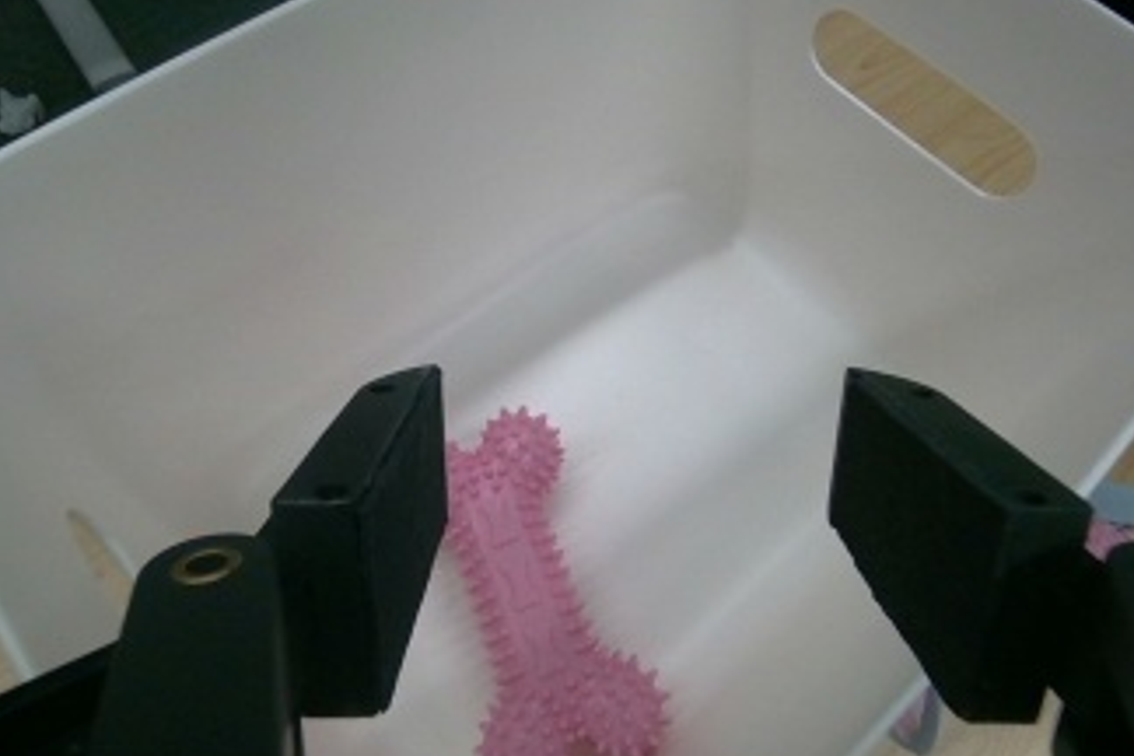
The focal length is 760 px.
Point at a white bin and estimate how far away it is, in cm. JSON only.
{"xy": [523, 173], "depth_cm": 26.7}
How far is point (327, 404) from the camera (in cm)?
26.9
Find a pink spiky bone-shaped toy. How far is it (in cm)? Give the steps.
Pixel: (575, 691)
Edge pixels: (462, 449), (576, 739)
Span in pixels = sqrt((576 - 462)**2 + (739 - 449)**2) = 312 px
Actual span ~ 9.4 cm
Distance from the camera = focal length * actual span / span in pixels = 760 * 9.4 / 312 = 22.9 cm
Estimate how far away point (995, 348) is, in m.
0.249
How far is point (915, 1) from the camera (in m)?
0.217
